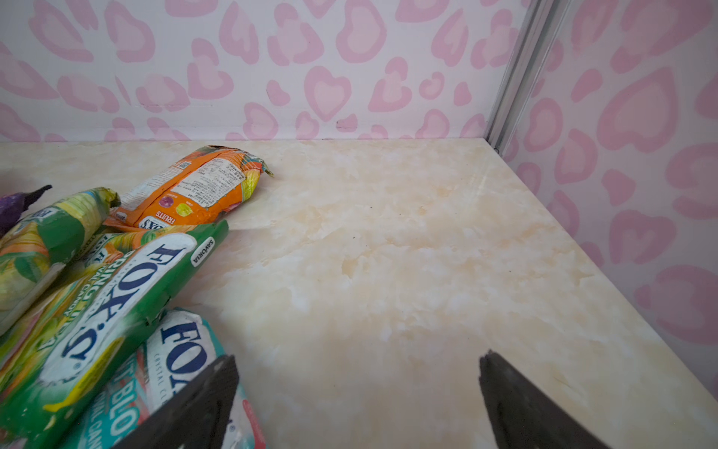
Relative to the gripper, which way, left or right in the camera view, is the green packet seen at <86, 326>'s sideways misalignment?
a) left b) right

a)

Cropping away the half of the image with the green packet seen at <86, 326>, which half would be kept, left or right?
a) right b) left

a)

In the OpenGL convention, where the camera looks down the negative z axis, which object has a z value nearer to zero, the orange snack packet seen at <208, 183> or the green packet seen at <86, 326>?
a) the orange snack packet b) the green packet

b)

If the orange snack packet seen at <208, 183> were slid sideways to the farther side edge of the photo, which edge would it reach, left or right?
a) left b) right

b)

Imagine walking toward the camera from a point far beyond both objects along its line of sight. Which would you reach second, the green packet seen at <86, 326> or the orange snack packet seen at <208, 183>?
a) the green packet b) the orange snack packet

a)

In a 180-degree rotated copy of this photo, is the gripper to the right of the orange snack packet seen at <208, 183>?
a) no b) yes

a)

